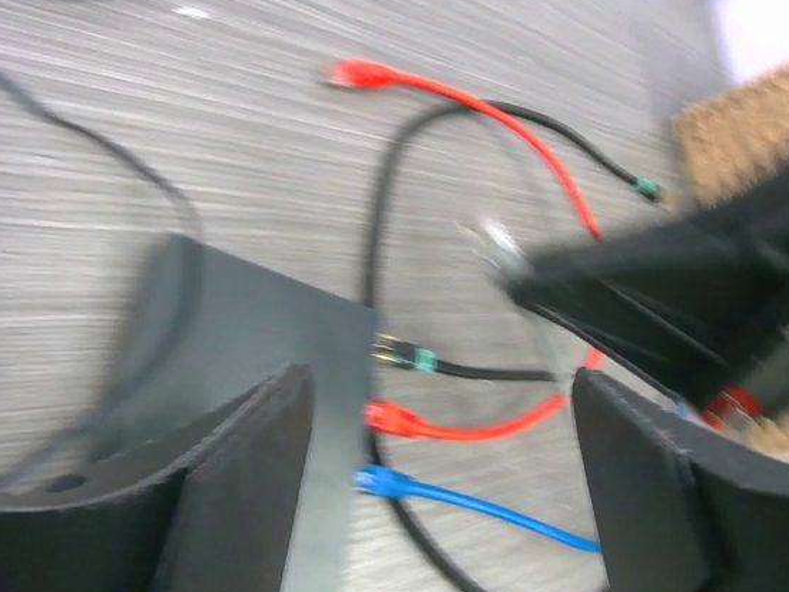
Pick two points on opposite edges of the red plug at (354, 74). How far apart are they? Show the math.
Physical span ~ 4.4 cm
Opposite edges: (325, 74), (400, 74)
Apparent span = 400 - 325 = 75 px
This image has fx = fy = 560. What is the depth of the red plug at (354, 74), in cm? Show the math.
Distance = focal length * physical span / apparent span = 560 * 4.4 / 75 = 32.9 cm
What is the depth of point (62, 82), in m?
0.22
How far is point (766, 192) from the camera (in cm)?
17.8
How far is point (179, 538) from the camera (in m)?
0.08
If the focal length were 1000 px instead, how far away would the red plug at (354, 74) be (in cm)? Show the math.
Distance = focal length * physical span / apparent span = 1000 * 4.4 / 75 = 58.7 cm
